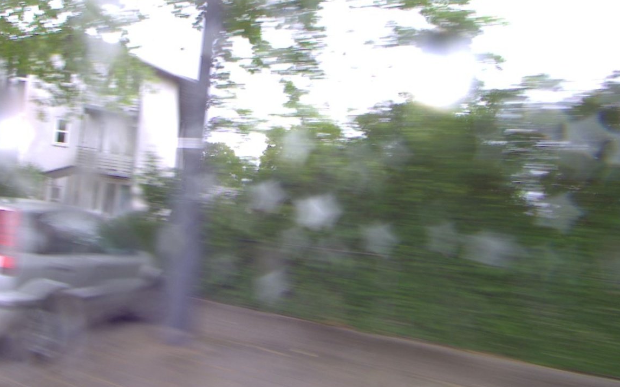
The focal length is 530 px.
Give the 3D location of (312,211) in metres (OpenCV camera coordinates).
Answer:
(0.03, 0.33, 9.94)

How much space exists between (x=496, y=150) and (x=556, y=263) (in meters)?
1.72

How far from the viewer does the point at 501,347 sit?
8109mm

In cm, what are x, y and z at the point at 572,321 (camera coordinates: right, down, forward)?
(358, 173, 785)

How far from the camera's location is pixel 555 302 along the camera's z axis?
7.94 meters

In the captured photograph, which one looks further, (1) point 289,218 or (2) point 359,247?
(1) point 289,218

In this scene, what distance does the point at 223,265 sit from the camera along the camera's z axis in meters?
10.8

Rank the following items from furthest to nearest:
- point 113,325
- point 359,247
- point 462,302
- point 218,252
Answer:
1. point 218,252
2. point 359,247
3. point 462,302
4. point 113,325

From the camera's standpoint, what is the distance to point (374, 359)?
6840 mm

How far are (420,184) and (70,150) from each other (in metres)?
21.3

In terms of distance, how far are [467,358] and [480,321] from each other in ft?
2.45

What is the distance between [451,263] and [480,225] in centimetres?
70

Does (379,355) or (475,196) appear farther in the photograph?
(475,196)

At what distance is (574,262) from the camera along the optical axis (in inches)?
317

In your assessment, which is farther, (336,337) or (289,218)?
(289,218)

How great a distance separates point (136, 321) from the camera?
7051 mm

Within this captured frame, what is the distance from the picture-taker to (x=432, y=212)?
345 inches

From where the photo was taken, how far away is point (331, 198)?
32.6 feet

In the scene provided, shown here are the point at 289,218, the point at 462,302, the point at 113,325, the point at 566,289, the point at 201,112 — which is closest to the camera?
the point at 201,112

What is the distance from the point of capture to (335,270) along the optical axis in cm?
937

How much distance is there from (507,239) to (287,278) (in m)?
3.64

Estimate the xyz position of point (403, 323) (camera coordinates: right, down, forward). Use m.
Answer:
(1.49, 2.02, 8.77)

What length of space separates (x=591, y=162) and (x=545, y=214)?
95 centimetres
